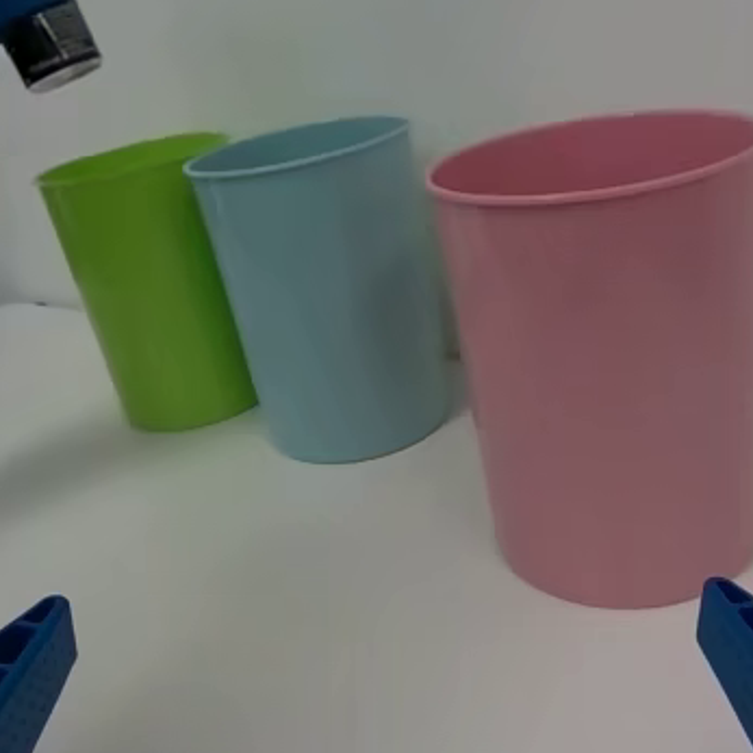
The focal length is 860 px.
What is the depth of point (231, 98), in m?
0.72
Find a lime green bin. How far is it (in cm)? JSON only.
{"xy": [139, 250], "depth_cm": 62.7}
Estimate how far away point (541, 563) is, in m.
0.44
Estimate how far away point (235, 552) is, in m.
0.54
